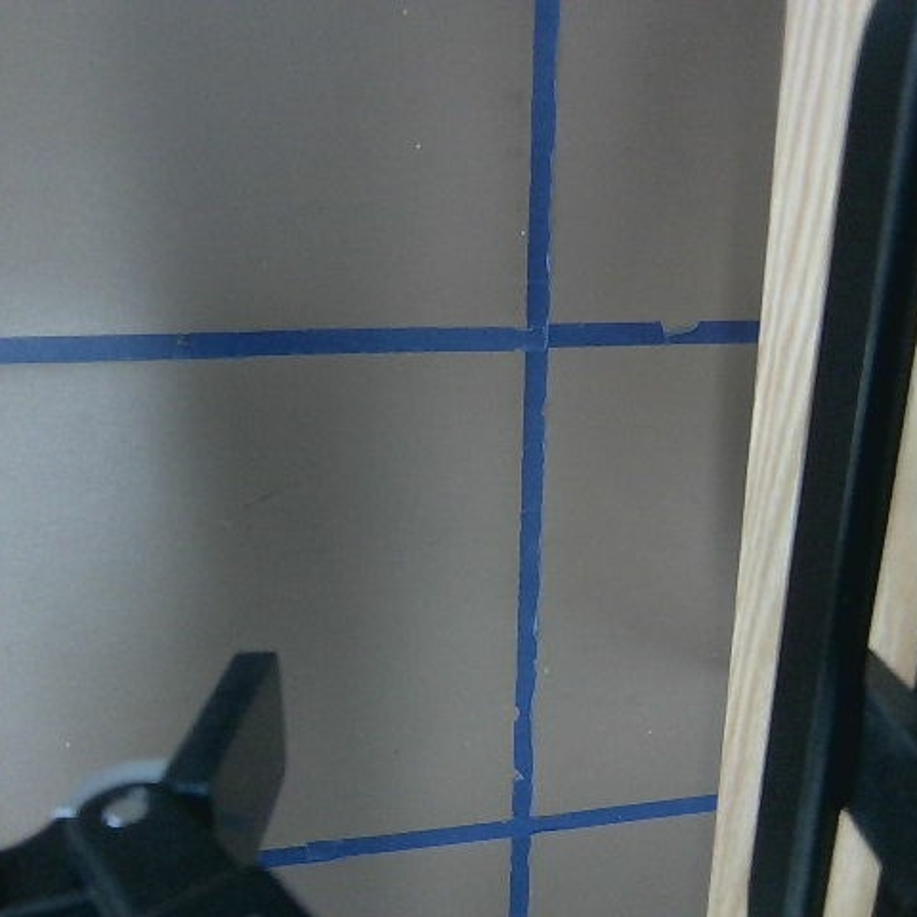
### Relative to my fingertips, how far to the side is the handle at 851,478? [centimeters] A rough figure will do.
Roughly 4 cm right.

